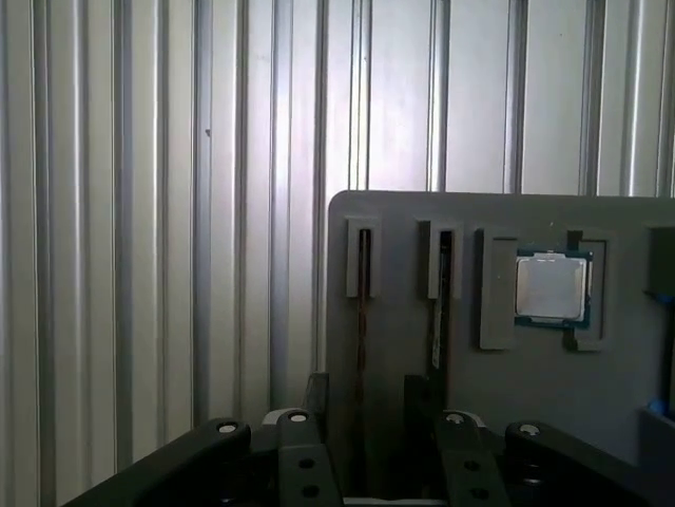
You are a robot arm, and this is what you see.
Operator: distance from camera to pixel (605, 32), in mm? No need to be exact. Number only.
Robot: 208
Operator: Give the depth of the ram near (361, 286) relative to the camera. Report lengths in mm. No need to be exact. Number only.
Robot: 195
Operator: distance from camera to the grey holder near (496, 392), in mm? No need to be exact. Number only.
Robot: 207
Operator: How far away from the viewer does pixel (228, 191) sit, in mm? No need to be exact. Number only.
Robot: 209
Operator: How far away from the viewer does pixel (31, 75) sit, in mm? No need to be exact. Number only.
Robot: 205
